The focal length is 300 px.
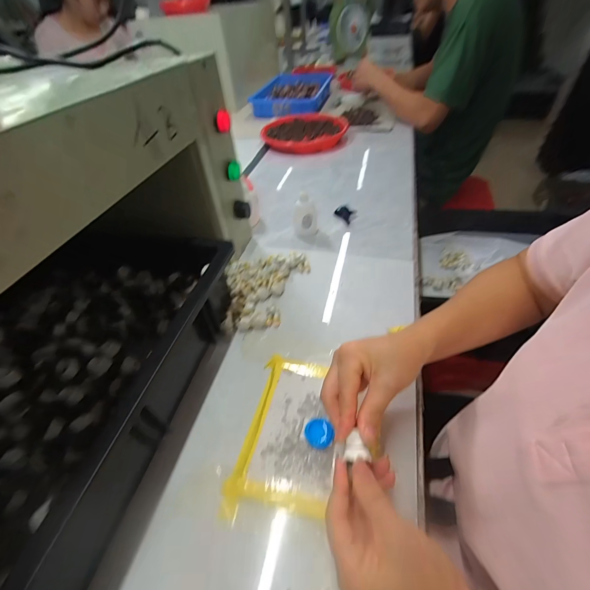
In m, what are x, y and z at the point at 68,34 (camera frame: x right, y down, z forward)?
(-0.955, -1.097, 1.268)

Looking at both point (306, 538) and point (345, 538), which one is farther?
point (306, 538)

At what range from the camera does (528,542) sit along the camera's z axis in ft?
0.62

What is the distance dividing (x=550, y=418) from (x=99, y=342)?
1.461ft

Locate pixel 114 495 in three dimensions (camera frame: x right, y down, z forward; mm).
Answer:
(-171, 191, 286)

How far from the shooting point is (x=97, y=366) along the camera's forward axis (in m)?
0.35

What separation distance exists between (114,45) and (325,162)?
0.84 m

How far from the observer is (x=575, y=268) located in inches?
10.42

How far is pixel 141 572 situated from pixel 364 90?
1371 millimetres

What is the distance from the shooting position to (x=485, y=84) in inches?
31.61

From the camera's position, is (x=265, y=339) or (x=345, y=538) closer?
(x=345, y=538)

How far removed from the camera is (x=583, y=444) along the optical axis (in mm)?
173

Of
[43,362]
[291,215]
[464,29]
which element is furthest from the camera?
[464,29]

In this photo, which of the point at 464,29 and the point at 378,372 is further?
the point at 464,29

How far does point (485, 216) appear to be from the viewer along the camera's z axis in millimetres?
724

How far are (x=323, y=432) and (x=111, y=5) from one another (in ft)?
4.89

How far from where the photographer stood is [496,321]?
318 millimetres

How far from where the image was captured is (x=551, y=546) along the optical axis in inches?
6.88

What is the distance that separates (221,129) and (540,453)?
18.46 inches

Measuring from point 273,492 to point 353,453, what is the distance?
0.10m

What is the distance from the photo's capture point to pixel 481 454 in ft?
0.80

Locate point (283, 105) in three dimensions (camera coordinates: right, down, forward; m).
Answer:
(-0.042, -0.677, 1.076)

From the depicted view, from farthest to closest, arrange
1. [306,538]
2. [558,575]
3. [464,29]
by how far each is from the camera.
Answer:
[464,29] → [306,538] → [558,575]
